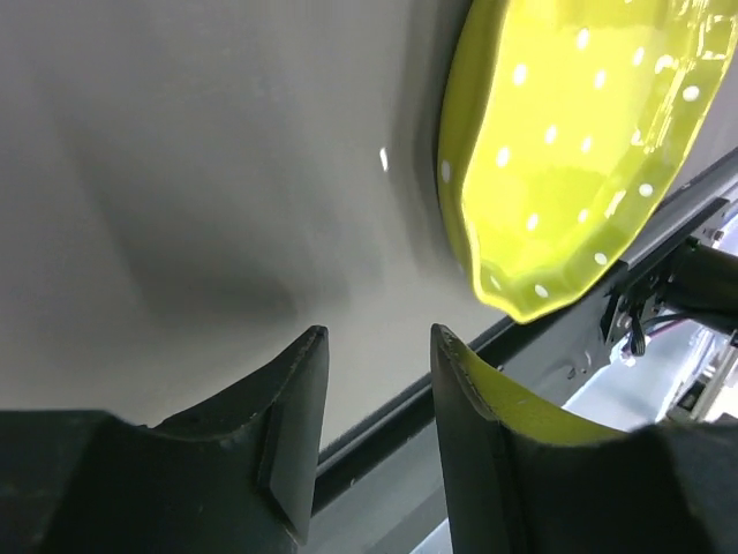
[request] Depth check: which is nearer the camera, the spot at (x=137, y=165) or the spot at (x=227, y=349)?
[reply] the spot at (x=137, y=165)
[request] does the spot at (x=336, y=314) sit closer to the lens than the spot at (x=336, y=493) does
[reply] yes
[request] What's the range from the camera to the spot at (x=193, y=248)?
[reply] about 11.7cm
